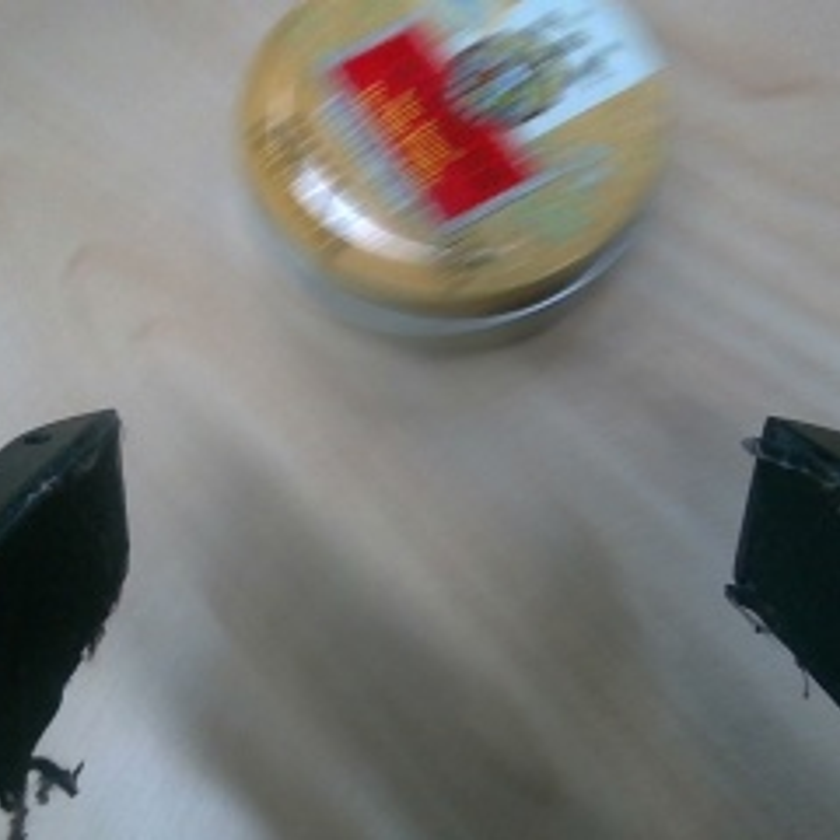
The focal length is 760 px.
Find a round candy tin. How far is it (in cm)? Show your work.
Pixel: (453, 145)
Edge pixels: (246, 168), (659, 168)
Apparent size = 659 − 246 = 413 px
True size ≈ 6.6 cm
Distance = focal length × true size ÷ apparent size = 760 × 6.6 ÷ 413 = 12.1 cm
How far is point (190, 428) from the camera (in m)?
0.136
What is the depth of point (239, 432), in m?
0.135
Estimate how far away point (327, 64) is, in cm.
12.9
